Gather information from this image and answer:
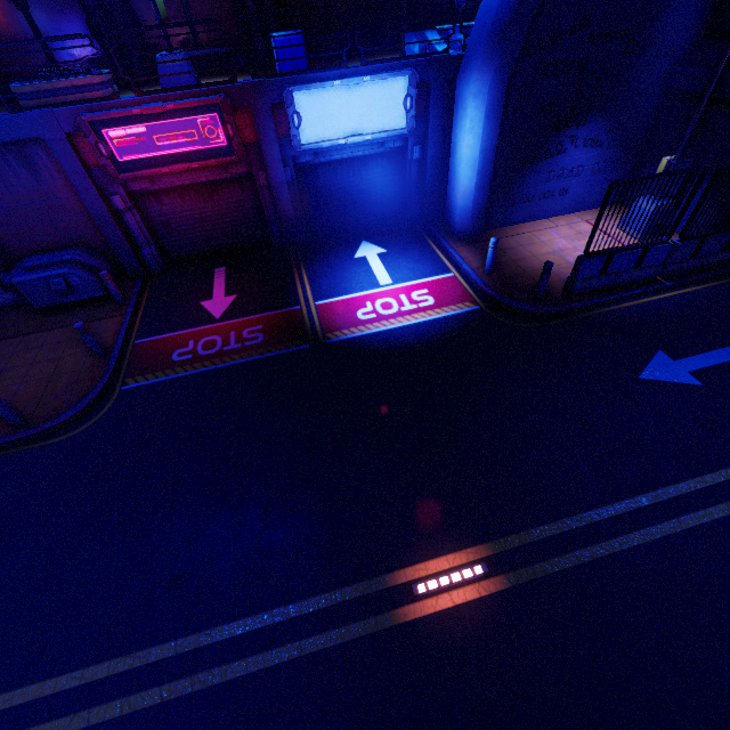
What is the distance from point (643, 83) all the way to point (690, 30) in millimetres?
1383

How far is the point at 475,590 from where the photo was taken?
5.47m

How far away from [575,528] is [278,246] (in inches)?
471

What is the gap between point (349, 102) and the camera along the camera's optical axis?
10.3 m

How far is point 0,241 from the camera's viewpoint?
10906mm

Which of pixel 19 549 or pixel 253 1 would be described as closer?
pixel 19 549

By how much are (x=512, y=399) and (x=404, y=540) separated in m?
3.77

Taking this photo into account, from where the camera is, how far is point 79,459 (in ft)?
25.0

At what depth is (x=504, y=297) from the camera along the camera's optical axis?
32.8 ft

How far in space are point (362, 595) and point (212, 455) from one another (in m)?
3.97

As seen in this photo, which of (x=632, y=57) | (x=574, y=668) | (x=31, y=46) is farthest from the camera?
(x=31, y=46)

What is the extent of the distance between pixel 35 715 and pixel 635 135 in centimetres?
1891

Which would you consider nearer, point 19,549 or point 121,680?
point 121,680

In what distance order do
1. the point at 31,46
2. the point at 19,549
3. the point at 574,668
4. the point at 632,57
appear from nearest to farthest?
the point at 574,668 → the point at 19,549 → the point at 632,57 → the point at 31,46

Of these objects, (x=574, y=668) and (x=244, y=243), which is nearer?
(x=574, y=668)

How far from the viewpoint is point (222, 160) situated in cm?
1055

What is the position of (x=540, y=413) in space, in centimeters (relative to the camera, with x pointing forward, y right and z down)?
(755, 362, 100)

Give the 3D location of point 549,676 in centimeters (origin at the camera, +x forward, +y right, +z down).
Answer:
(475, 240, 406)

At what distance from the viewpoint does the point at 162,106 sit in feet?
30.1

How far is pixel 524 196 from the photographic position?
39.8 feet

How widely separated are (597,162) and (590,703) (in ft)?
45.7

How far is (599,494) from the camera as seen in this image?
6316mm

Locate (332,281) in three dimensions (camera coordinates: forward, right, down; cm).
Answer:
(1154, -103, -265)
